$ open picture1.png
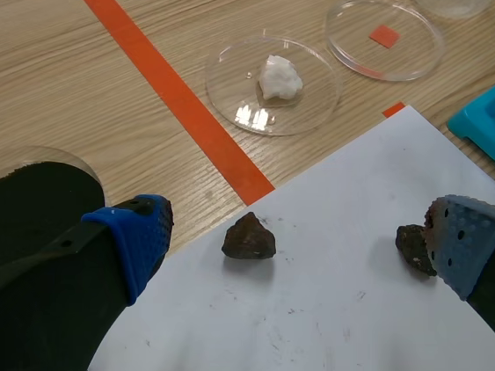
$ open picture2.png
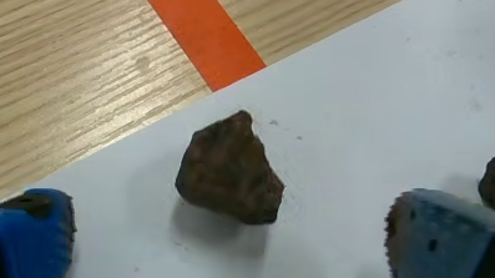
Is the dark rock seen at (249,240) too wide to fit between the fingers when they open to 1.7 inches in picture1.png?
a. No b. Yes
a
